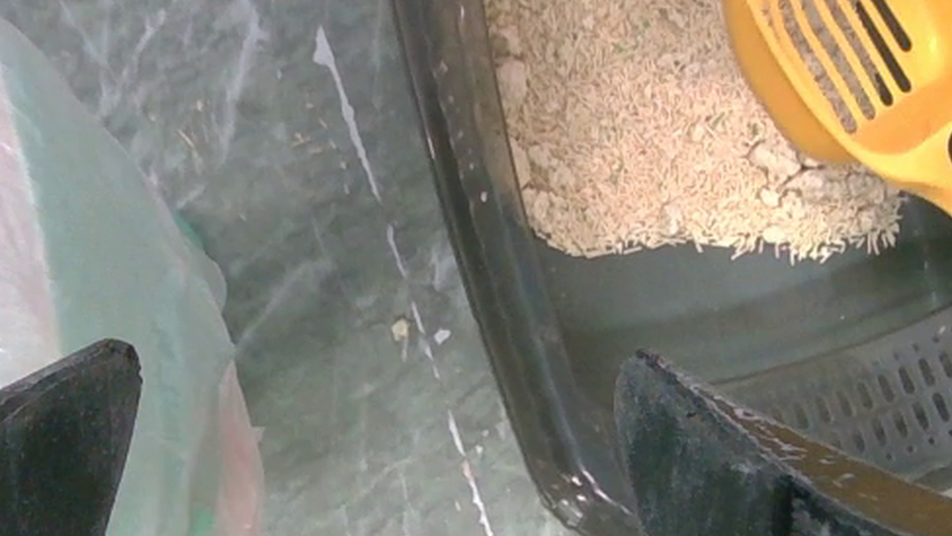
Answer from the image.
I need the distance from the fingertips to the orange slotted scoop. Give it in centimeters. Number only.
26.4
